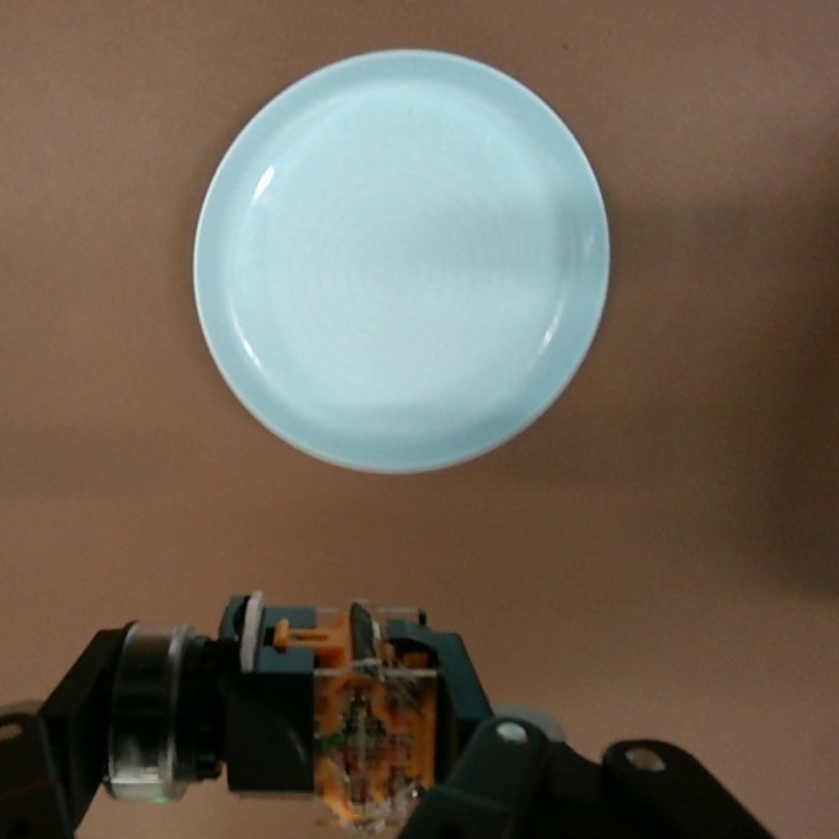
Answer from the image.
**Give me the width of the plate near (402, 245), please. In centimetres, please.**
18.5 cm

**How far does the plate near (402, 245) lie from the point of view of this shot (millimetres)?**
313 mm

